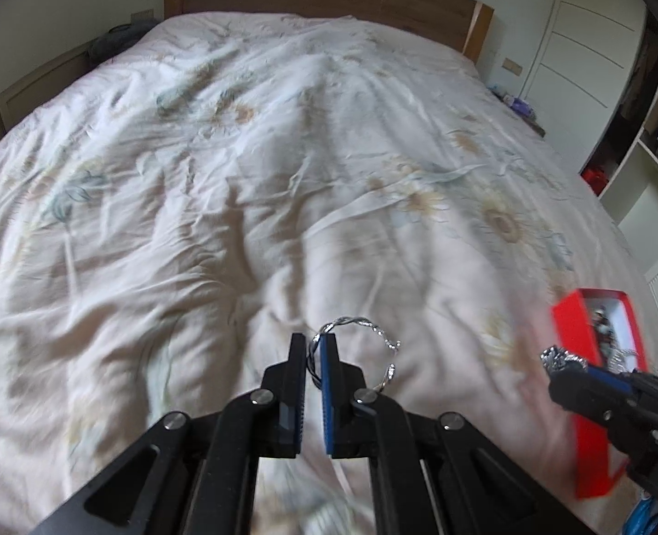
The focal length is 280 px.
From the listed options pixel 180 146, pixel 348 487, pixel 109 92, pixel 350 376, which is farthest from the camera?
pixel 109 92

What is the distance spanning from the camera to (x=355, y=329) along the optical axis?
183 millimetres

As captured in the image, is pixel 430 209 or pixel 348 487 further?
pixel 430 209

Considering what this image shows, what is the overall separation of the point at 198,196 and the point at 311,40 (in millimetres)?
847

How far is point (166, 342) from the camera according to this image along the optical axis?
139mm

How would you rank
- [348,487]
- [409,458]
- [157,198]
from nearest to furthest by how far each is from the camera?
[409,458] → [348,487] → [157,198]

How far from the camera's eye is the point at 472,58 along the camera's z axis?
1198 millimetres

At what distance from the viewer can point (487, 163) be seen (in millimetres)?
370

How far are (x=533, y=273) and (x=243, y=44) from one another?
35.85 inches

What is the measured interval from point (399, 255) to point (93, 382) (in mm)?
238

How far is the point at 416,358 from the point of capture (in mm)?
181

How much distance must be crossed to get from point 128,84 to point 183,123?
35.0 cm

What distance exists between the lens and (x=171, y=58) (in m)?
0.528

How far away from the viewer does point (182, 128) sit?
28.4 cm

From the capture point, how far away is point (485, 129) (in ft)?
1.603

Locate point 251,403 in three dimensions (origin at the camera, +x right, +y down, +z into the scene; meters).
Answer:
(-0.022, 0.040, 0.074)

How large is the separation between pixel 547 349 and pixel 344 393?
0.235 m

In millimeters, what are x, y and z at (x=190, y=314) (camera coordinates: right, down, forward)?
(-81, 28, 151)

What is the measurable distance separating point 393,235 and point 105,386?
0.789 feet

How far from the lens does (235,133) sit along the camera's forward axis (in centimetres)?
29.1

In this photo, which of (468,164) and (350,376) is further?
(468,164)

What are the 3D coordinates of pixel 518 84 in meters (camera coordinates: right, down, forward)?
(1.370, -1.286, 1.343)

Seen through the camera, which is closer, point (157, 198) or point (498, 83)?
point (157, 198)
